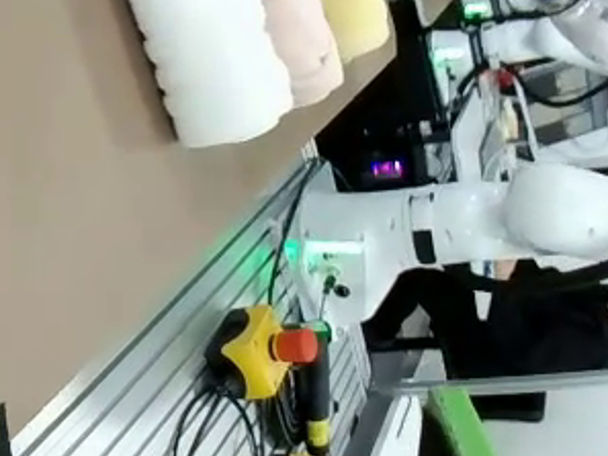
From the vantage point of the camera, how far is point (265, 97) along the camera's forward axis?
17.90 inches

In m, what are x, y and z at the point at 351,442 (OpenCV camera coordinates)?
(0.081, 0.346, 1.169)

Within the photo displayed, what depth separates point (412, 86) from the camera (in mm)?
2059

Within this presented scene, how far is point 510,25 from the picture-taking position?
6.873ft

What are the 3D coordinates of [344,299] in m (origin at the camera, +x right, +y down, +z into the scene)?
(0.058, 0.099, 1.025)

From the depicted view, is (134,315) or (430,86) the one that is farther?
(430,86)

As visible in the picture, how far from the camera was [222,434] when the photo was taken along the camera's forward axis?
78.6 centimetres

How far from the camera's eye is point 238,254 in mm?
867

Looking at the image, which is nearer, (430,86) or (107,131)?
(107,131)

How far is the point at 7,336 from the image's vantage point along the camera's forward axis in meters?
0.332

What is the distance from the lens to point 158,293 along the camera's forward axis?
455 mm

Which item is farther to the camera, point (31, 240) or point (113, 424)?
point (113, 424)

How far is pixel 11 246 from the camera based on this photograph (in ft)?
1.115

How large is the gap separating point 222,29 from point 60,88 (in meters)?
0.106

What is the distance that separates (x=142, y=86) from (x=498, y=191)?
62.8cm

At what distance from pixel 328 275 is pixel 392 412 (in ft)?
1.160

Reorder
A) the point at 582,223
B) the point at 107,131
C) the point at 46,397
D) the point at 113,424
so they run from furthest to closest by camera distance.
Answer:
the point at 582,223
the point at 113,424
the point at 107,131
the point at 46,397

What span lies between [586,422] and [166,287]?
112.71 inches

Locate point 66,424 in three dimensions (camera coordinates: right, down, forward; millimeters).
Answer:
(-189, 161, 567)

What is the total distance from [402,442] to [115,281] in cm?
93.6

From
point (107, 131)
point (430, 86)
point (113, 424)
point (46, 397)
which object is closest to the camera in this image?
point (46, 397)

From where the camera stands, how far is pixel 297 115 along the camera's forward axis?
695mm

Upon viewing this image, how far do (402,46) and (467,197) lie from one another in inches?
45.51
